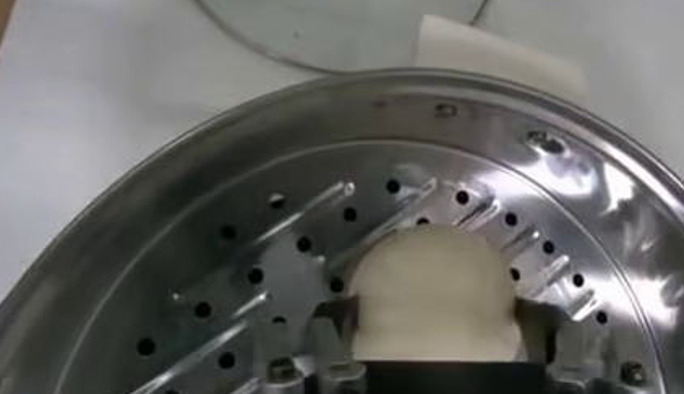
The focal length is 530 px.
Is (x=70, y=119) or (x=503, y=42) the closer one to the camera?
(x=503, y=42)

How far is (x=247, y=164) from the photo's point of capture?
0.794 ft

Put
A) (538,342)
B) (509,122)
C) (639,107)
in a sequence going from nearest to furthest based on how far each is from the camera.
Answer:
1. (538,342)
2. (509,122)
3. (639,107)

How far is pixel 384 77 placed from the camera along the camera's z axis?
0.215 meters

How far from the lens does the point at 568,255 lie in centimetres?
24.9

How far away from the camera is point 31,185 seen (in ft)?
1.215

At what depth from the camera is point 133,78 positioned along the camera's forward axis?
39.0 cm

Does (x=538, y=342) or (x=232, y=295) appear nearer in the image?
(x=538, y=342)

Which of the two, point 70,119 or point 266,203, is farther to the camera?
point 70,119

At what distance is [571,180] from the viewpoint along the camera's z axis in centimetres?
23.6

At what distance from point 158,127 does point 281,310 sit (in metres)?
0.193

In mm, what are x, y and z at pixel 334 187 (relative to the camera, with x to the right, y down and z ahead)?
(-3, -5, 252)

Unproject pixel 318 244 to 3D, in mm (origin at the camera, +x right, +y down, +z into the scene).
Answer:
(-10, 22, 255)

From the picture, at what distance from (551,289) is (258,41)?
0.275 metres

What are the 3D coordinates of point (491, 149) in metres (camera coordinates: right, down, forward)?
(0.071, -0.022, 0.243)

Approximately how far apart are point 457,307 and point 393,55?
242mm

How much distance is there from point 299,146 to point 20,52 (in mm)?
251

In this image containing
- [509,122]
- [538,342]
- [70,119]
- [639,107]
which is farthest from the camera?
[639,107]

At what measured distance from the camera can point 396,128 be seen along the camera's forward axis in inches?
9.48

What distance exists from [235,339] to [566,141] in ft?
0.573

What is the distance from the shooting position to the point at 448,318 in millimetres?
229

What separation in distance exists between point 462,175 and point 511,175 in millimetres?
23

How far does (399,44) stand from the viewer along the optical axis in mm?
414
